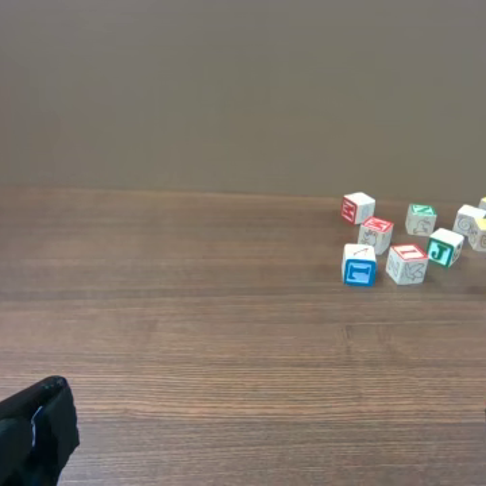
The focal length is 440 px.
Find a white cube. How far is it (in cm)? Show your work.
Position in the image: (407, 257)
Endpoints: (386, 264), (427, 264)
Apparent size = 427 - 386 = 41 px
Real size ≈ 4.1 cm
Depth = focal length * real size / apparent size = 440 * 4.1 / 41 = 44.0 cm
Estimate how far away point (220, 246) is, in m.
0.495
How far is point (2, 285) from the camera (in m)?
0.408
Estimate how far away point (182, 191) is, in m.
0.625
